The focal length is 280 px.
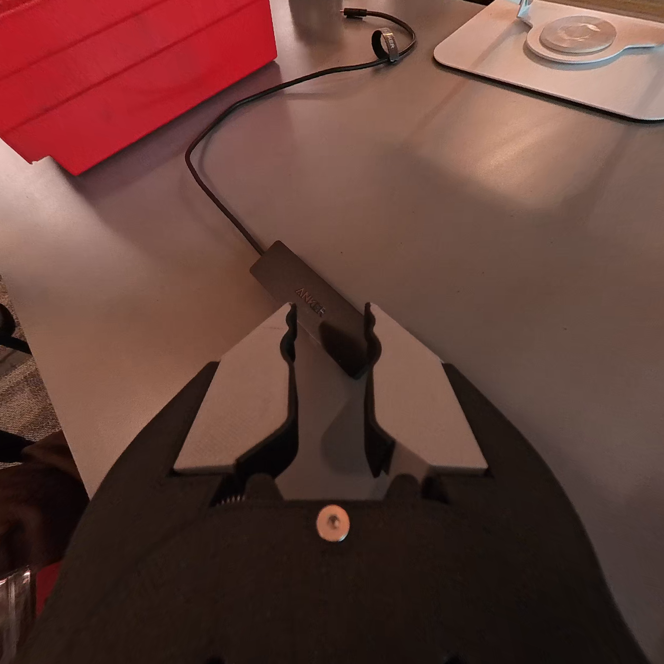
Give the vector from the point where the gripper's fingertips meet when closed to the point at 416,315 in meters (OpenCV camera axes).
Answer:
(0.055, 0.004, 0.025)

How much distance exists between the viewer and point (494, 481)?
0.199 feet

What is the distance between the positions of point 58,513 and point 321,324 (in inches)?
10.85

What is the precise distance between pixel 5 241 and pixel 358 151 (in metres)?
0.330

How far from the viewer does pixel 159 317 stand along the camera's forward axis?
200 mm

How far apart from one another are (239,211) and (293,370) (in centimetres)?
19.6

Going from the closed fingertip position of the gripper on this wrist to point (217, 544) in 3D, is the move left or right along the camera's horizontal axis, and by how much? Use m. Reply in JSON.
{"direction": "left", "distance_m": 0.019}

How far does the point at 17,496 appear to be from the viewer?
0.763 feet

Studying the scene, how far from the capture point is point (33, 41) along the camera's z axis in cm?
21.0

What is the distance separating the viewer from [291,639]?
0.038 metres

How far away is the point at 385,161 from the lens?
24.0 centimetres

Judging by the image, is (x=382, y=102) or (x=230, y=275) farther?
(x=382, y=102)

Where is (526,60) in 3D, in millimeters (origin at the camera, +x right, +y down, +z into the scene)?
(189, -264, 271)

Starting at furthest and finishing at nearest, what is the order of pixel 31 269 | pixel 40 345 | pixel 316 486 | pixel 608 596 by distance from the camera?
pixel 31 269 > pixel 40 345 > pixel 316 486 > pixel 608 596

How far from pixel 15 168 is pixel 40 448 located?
303 millimetres

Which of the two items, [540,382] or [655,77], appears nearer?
[540,382]

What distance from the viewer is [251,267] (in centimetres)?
19.5

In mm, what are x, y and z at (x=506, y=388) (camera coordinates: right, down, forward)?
(96, 31, 154)

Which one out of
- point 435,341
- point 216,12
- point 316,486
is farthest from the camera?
point 216,12

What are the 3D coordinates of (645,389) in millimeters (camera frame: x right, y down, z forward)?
(163, 30, 145)

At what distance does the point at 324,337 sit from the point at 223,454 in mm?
110

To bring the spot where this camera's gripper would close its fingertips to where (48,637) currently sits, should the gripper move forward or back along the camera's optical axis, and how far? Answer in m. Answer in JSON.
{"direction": "back", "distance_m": 0.112}

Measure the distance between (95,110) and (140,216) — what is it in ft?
0.372

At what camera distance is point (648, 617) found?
0.111 metres

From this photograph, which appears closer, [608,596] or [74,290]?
[608,596]

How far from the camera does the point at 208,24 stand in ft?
0.878

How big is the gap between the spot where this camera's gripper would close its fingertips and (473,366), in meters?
0.089
